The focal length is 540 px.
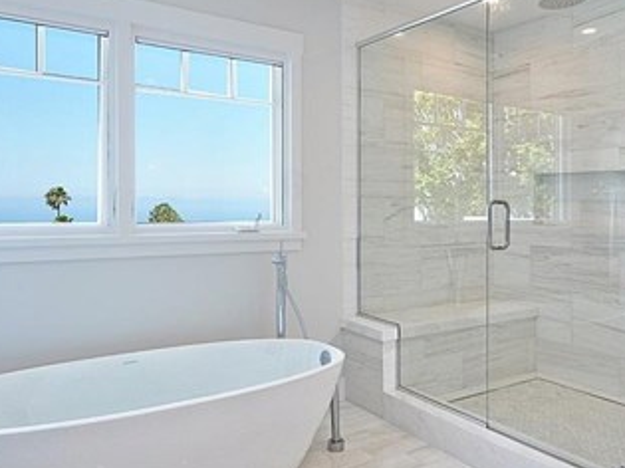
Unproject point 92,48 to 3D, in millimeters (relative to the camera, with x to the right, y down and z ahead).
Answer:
(-1101, -939, 2704)

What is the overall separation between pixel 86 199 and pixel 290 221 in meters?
1.12

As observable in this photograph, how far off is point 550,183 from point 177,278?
2401 mm

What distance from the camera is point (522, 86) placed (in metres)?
3.40

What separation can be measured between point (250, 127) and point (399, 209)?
3.66 ft

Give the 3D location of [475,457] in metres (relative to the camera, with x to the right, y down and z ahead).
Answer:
(0.76, 1.03, 2.53)

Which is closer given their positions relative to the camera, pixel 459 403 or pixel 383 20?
pixel 459 403

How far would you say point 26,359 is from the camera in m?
2.53

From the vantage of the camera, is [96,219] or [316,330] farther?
[316,330]

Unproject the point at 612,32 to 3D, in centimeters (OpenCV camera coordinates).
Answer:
(176, -118, 301)

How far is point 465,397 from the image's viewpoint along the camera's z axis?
2975mm

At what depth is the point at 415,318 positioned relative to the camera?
334 cm

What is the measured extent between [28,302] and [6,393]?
16.7 inches

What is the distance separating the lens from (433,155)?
3534 millimetres

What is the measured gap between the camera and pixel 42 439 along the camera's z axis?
175cm

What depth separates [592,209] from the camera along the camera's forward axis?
130 inches

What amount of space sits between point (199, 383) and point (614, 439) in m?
2.03

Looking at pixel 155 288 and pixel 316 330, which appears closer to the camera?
pixel 155 288

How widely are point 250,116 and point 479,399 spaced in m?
2.06

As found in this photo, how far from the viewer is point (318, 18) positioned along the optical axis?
3.27 m

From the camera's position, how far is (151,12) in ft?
8.92
